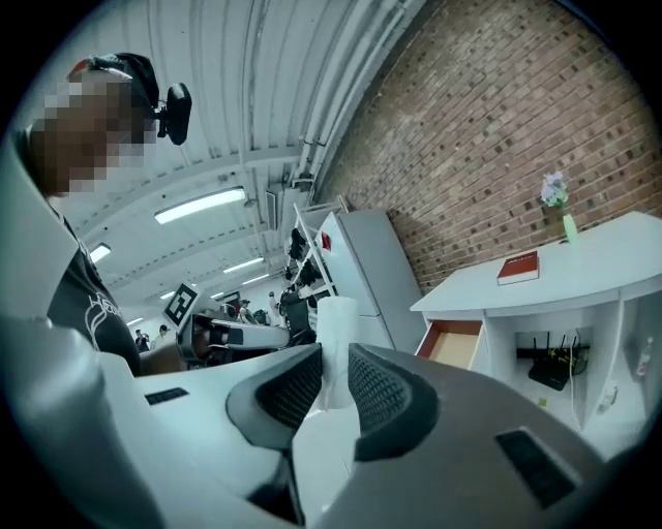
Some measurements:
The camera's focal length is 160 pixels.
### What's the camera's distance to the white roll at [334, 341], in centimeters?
roughly 10.5 cm

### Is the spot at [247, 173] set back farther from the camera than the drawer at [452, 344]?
yes

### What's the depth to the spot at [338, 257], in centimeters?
roughly 137.5 cm

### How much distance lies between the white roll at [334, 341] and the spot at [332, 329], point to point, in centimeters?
roughly 0.9 cm

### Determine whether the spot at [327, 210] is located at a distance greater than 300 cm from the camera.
no

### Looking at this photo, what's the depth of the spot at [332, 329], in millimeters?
roughly 107 mm

